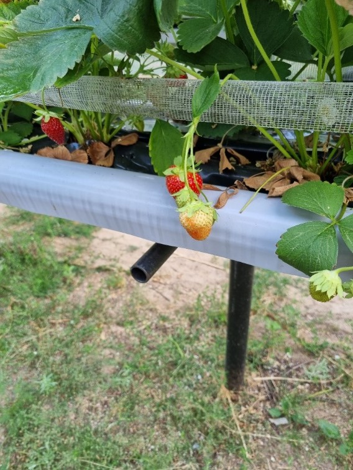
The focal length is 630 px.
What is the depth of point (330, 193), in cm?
55.6
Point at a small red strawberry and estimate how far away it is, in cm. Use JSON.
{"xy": [197, 219], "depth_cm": 55.7}
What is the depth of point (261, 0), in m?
0.66
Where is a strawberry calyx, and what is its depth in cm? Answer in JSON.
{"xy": [198, 207], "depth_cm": 55.9}
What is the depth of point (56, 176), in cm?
67.6
